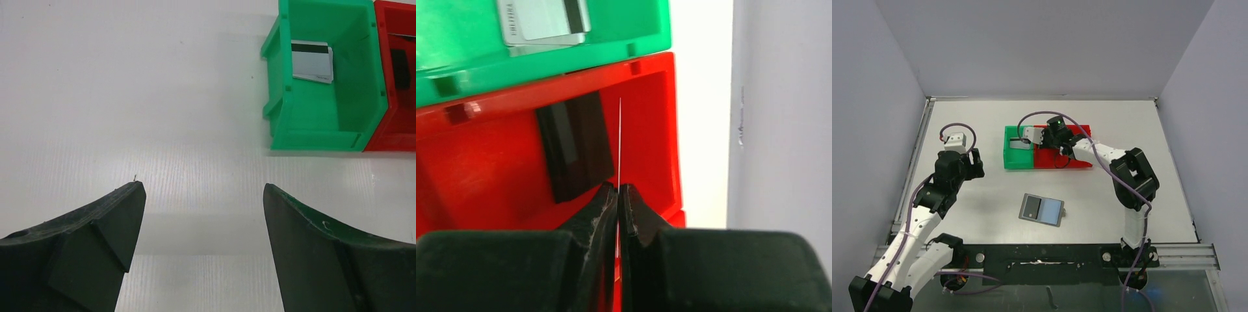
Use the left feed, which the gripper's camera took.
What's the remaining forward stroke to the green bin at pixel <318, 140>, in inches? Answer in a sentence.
The along-axis distance from the fingertips to the green bin at pixel <318, 140> works out to 4.9 inches.
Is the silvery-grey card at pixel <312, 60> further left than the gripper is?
no
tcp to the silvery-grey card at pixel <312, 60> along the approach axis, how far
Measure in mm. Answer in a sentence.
In the pointing direction, the distance still to close between the jaws and the silvery-grey card at pixel <312, 60> is 252 millimetres.
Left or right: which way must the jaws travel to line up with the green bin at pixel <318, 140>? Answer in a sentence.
In this image, the green bin at pixel <318, 140> sits on the gripper's right.
